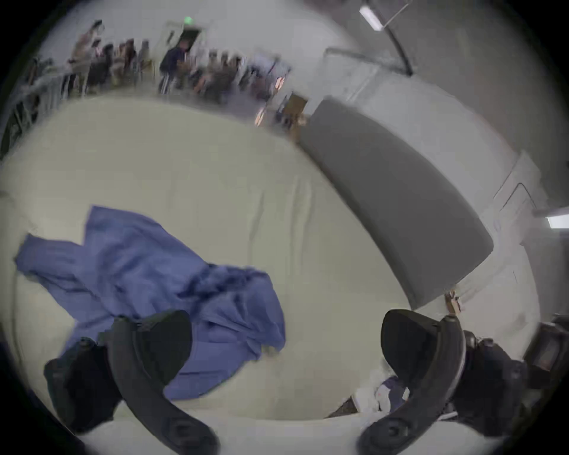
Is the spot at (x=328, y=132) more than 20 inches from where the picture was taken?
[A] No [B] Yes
B

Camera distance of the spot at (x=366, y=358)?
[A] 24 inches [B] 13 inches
B

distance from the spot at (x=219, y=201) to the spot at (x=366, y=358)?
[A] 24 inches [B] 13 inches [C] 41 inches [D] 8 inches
A

